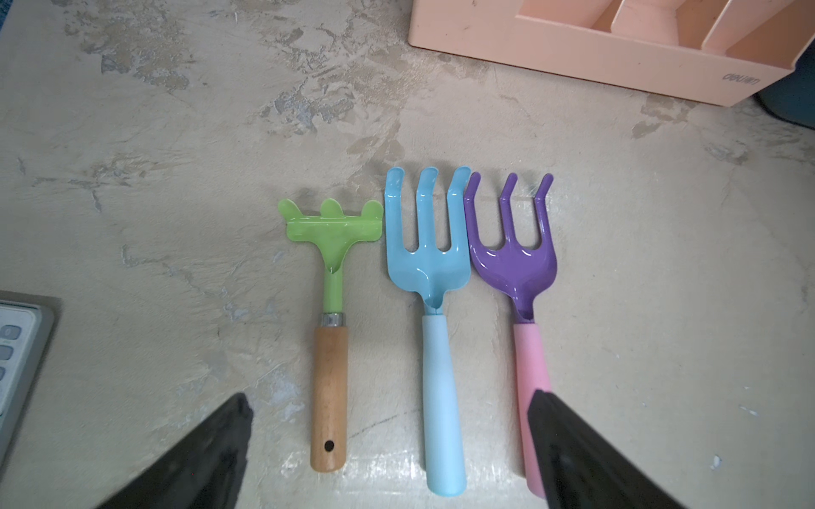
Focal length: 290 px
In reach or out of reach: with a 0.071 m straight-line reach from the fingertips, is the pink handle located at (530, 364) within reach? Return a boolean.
False
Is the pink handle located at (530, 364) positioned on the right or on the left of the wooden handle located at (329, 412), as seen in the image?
right
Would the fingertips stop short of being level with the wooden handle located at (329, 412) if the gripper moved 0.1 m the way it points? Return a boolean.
False
